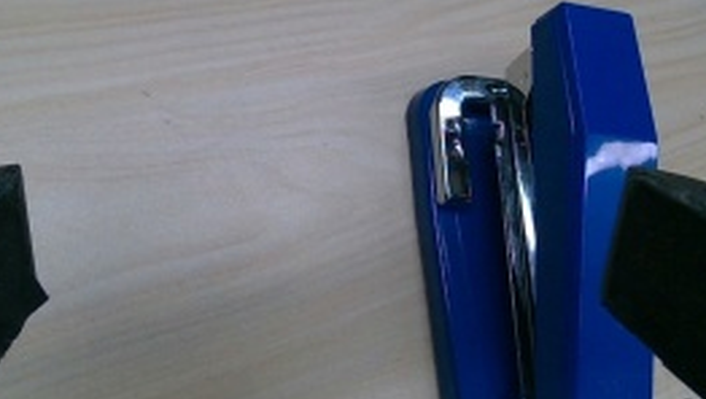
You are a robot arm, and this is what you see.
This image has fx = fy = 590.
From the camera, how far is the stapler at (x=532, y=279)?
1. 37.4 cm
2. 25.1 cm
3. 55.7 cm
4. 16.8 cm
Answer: 4. 16.8 cm
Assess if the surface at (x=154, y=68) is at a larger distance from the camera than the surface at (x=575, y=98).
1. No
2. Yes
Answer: 2. Yes
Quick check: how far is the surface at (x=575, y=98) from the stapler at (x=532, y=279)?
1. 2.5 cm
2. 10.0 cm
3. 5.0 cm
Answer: 3. 5.0 cm
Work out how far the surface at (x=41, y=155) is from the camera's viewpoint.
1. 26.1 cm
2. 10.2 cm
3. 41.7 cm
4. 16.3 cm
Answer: 4. 16.3 cm
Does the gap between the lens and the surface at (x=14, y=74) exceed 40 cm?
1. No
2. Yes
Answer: 1. No
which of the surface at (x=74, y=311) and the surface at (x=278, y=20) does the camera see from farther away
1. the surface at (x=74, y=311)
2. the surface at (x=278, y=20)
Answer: 2. the surface at (x=278, y=20)
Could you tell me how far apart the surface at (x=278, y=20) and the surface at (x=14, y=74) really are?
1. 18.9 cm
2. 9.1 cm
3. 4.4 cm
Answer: 2. 9.1 cm
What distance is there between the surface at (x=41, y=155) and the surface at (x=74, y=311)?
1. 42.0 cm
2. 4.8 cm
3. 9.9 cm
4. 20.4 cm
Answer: 2. 4.8 cm
